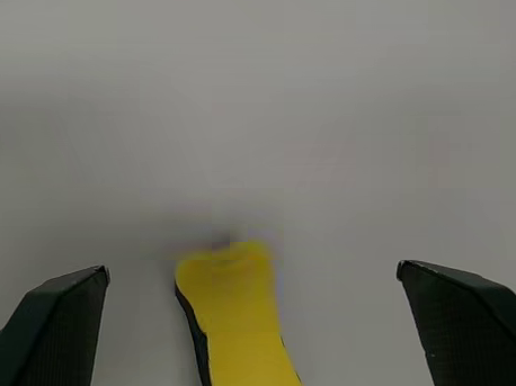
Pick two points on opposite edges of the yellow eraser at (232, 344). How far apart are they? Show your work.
Physical size ≈ 3.2 cm
Edges: (197, 353), (281, 332)
Apparent size = √((281 − 197)² + (353 − 332)²) = 87 px
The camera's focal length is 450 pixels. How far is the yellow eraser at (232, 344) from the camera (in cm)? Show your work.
Depth = focal length × physical size ÷ apparent size = 450 × 3.2 ÷ 87 = 16.6 cm
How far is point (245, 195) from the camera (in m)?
0.191
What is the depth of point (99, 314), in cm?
9.7
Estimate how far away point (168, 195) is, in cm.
18.6
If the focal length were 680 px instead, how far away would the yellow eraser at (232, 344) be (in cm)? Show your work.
Depth = focal length × physical size ÷ apparent size = 680 × 3.2 ÷ 87 = 25.0 cm
